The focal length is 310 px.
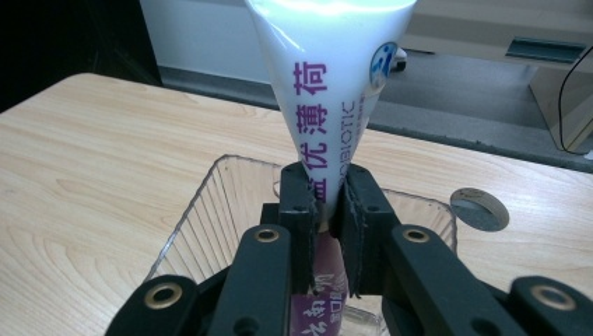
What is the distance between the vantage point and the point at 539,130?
1.309m

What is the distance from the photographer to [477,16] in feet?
3.362

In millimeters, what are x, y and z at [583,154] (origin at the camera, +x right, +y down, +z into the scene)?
(1143, -52, 1199)

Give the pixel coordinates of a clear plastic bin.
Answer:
(210,210)

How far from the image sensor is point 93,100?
15.60 inches

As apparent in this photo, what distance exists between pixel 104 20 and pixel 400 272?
133.6cm

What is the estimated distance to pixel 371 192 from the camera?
0.275 ft

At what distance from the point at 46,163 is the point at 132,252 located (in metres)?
0.163

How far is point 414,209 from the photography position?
140 mm

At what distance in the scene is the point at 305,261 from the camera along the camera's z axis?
3.08 inches

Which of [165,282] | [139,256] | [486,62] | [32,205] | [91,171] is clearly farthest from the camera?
[486,62]

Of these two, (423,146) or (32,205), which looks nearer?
(32,205)

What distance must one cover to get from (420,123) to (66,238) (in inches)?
52.66

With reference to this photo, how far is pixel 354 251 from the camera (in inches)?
3.15

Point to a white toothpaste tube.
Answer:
(329, 77)

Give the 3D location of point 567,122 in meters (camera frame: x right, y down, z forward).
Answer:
(1.081, -0.180, 1.203)

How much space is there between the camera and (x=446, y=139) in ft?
4.144

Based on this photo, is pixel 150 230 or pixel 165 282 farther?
pixel 150 230

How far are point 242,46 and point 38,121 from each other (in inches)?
41.84
